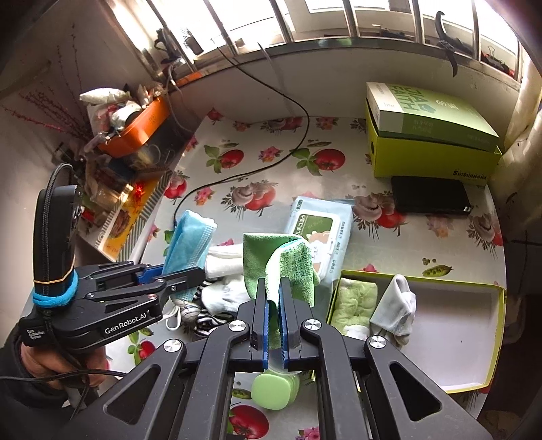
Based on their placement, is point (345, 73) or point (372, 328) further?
point (345, 73)

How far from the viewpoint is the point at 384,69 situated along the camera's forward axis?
0.924 ft

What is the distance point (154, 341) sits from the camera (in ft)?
1.09

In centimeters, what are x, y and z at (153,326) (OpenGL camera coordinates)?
(-24.4, -20.2, -35.1)

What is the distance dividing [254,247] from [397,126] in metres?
0.28

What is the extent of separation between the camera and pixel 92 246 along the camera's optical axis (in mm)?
613

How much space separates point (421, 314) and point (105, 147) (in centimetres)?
90.4

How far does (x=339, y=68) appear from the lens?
325mm

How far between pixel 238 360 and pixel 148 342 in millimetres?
410

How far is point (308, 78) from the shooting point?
37.5cm

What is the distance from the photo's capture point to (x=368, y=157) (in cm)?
37.8

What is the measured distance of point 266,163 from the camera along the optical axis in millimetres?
459

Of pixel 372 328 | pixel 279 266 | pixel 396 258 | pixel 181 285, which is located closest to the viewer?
pixel 279 266

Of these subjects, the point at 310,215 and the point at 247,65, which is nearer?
the point at 310,215

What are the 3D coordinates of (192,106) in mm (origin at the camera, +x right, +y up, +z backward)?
(-239, 380, -527)

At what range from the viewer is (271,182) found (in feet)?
1.39

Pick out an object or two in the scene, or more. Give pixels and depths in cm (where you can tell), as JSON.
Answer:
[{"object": "open box", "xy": [450, 338]}, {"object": "green cloth", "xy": [288, 267], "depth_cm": 13.1}]

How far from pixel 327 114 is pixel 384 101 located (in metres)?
0.23
